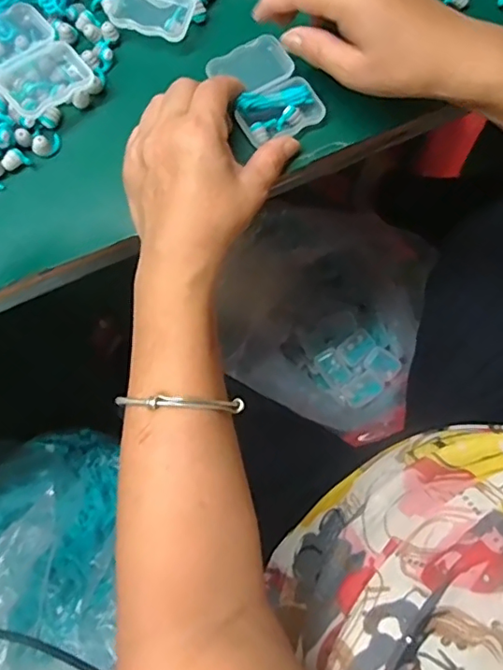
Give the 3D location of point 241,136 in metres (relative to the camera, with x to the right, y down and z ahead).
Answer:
(-0.007, -0.134, 0.350)

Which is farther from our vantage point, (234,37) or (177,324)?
(234,37)

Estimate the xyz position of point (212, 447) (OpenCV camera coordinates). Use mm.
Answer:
(-20, 56, 278)

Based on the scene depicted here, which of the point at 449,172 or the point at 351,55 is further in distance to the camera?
the point at 449,172

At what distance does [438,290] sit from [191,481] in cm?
41.0

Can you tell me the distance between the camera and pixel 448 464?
379 mm

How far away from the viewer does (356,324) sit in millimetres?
809

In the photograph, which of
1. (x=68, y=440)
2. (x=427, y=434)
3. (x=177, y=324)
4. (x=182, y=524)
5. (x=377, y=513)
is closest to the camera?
(x=182, y=524)

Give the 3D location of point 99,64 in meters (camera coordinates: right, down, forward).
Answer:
(-0.105, -0.187, 0.352)

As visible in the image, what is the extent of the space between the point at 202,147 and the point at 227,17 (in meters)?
0.16

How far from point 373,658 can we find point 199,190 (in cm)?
24.4

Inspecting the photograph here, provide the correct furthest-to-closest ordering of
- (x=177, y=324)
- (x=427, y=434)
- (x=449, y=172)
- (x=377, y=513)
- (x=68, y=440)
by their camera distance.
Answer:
(x=68, y=440), (x=449, y=172), (x=427, y=434), (x=377, y=513), (x=177, y=324)

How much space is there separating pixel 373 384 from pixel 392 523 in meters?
0.45

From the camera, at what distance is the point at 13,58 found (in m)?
0.34

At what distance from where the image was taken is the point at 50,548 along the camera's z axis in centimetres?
69.5

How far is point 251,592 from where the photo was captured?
270mm

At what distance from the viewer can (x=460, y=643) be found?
9.13 inches

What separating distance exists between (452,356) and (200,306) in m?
0.36

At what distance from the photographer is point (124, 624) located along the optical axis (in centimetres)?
25.7

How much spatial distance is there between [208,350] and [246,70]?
20.9cm

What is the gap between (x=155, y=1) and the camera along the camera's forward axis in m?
0.36

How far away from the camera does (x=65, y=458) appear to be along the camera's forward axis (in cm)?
77.0

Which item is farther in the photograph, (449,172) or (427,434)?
(449,172)
